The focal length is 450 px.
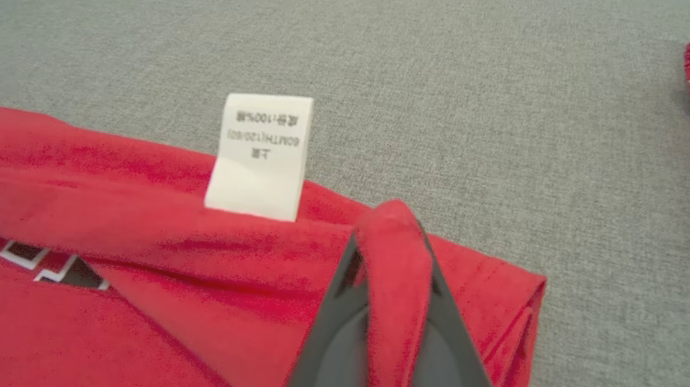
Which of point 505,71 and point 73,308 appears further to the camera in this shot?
point 505,71

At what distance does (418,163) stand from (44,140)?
14.3 centimetres

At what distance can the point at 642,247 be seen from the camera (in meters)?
0.147

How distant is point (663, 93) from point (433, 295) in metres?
0.192

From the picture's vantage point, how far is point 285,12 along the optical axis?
287 millimetres

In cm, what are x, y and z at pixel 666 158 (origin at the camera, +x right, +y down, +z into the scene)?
(12.9, -1.4, 17.2)

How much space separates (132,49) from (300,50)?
0.102m

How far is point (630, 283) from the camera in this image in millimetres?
139

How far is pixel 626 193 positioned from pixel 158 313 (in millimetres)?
166

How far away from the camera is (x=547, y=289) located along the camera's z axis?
141 millimetres

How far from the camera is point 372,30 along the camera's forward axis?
260mm

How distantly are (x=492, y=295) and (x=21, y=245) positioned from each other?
168 millimetres

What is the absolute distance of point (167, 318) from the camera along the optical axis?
137 mm

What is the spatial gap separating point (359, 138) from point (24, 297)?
0.134 meters

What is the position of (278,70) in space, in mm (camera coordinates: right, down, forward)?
(-34, -64, 236)

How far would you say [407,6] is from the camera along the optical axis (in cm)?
28.4

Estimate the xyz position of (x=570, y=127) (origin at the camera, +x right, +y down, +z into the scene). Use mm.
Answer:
(97, -28, 188)

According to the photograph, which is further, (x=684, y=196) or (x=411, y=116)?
(x=411, y=116)

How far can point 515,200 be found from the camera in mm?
166

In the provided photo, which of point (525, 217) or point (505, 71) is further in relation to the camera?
point (505, 71)

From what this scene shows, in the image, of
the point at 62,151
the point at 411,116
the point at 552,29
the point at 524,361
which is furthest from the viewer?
the point at 552,29

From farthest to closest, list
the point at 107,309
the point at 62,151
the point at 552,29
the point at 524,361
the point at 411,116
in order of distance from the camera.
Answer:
1. the point at 552,29
2. the point at 411,116
3. the point at 62,151
4. the point at 107,309
5. the point at 524,361

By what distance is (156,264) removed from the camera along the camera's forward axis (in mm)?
142
